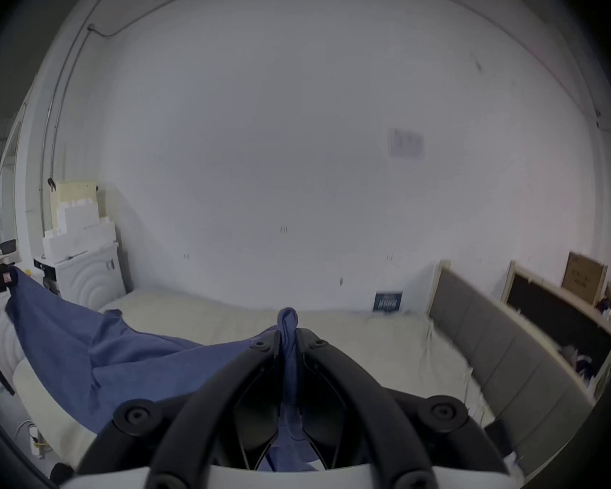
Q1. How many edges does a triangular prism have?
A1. A triangular prism has nine edges.

Q2. Report the depth value at the point at (145, 326). Tell me briefly.
A2. Approximately 31.2 inches.

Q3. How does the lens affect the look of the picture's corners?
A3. The corners are darkened by the round edge of a wide-angle view.

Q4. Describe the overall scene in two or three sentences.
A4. A robot's view shows a room with a tall, mostly bare white wall behind a wide, cream-covered surface like a bed. Blue fabric stretches from the left side to the dark gripper in the foreground. White appliances with boxes on top stand on the left, and a grey padded panel is on the right.

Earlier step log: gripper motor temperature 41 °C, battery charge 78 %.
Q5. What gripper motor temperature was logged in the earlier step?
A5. The logged gripper motor temperature was 41 °C.

Q6. Find the depth of the point at (155, 266). Tell me briefly.
A6. Roughly 48.0 inches.

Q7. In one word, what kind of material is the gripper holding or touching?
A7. Fabric

Q8. Which is the far one, the point at (394, 153) or the point at (342, 290)? Answer in a sentence.
A8. The point at (342, 290), it's more distant.

Q9. From the camera, how far is the cream-covered bed located at (375, 348)? Tell me briefly.
A9. Estimated at 33.0 inches.

